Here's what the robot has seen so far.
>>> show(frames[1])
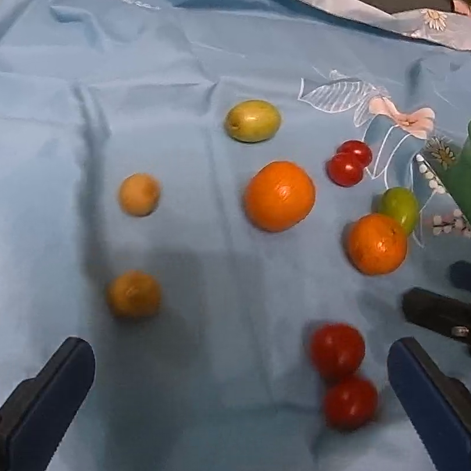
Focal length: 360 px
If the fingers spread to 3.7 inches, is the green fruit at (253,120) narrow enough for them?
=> yes
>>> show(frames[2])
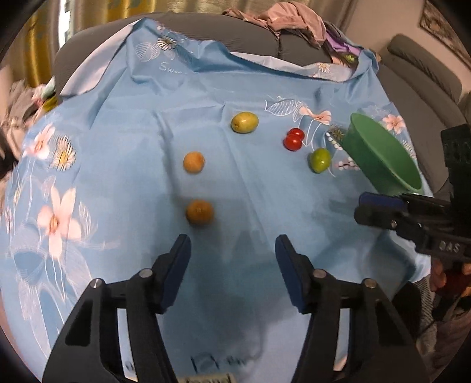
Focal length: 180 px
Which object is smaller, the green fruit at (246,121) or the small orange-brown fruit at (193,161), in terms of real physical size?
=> the small orange-brown fruit
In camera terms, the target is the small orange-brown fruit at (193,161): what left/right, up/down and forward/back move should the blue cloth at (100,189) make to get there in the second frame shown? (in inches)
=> right: 4.4 inches, up: 1.3 inches, forward: 1.3 inches
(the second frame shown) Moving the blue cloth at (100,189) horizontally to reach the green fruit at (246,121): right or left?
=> right
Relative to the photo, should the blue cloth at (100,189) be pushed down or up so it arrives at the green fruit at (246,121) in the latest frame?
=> up
